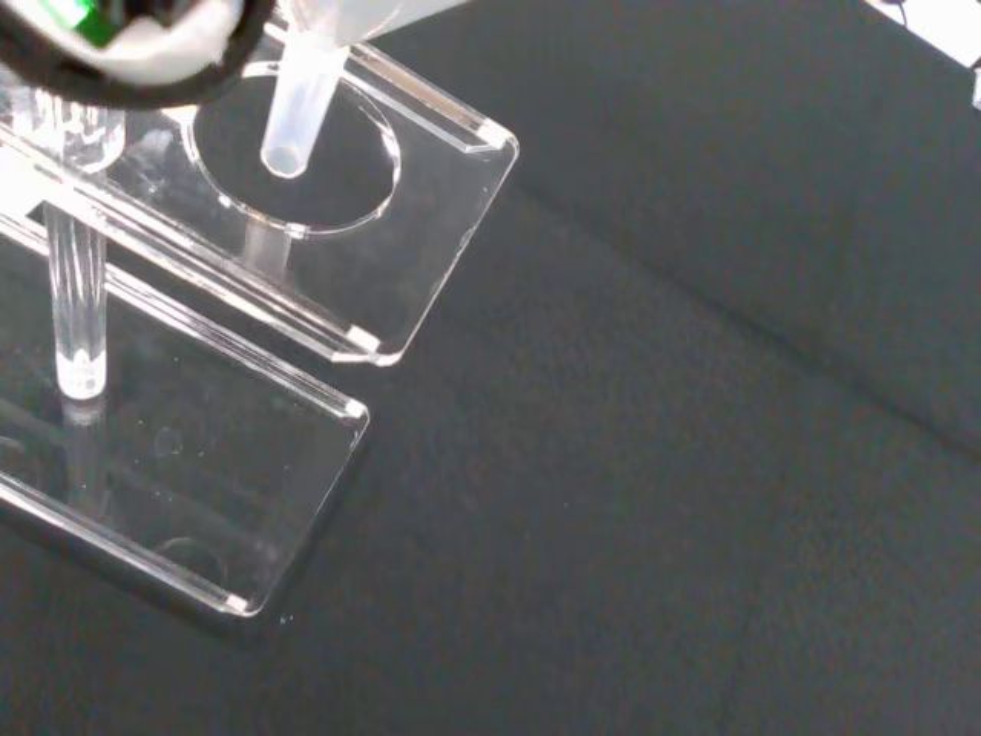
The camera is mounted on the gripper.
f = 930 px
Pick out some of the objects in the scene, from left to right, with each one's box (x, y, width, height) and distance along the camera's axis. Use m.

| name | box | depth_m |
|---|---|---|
| clear acrylic rack | [0, 21, 518, 597] | 0.361 |
| clear test tube | [15, 90, 109, 310] | 0.192 |

